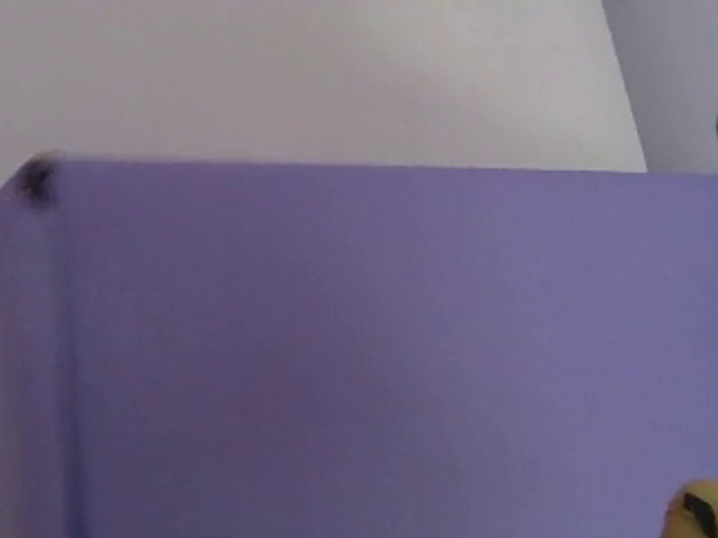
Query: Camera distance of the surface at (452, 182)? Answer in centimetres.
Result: Around 15.2 cm
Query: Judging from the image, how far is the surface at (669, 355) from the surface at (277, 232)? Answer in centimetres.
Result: Around 7.0 cm
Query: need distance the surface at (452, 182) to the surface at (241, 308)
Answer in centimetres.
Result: Around 4.9 cm
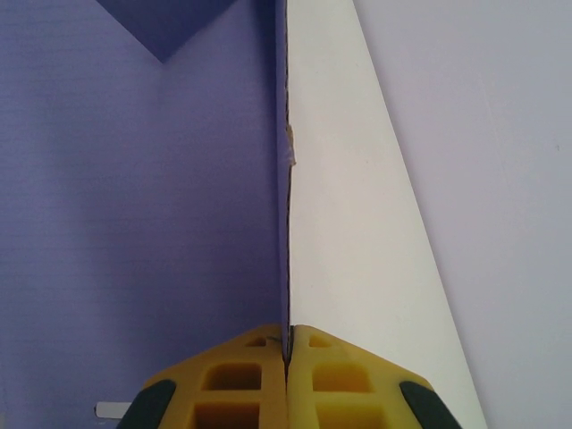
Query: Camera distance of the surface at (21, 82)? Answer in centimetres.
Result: Around 12.9 cm
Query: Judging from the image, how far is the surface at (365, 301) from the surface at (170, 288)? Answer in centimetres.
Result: Around 26.8 cm
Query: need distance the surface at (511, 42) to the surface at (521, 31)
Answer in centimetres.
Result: Around 1.2 cm
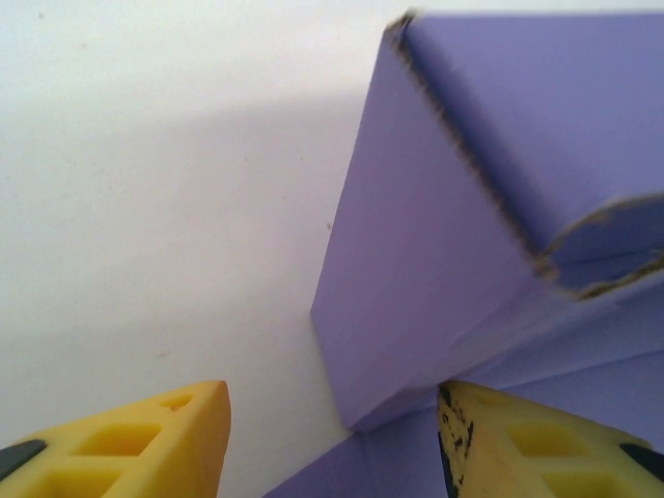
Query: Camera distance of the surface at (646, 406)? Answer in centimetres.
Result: Around 14.8 cm
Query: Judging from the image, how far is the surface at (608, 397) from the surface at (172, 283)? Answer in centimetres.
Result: Around 16.0 cm
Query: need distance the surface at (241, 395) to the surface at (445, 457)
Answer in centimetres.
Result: Around 6.5 cm
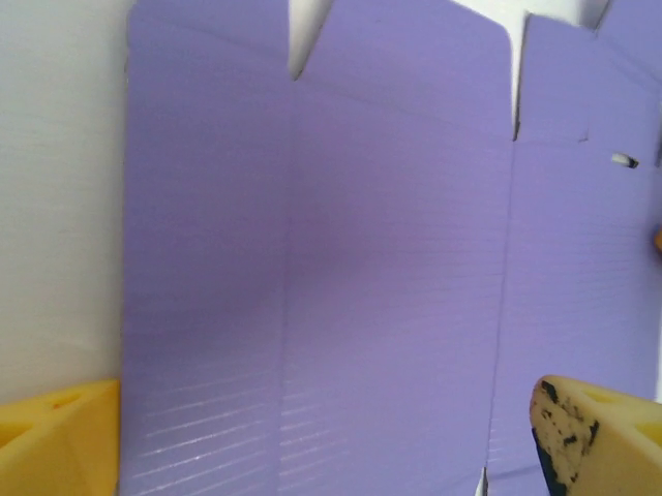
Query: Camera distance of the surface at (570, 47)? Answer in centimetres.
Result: Around 17.9 cm
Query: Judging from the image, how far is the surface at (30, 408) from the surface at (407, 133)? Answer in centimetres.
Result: Around 12.0 cm
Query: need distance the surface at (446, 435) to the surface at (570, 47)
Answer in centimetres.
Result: Around 17.5 cm
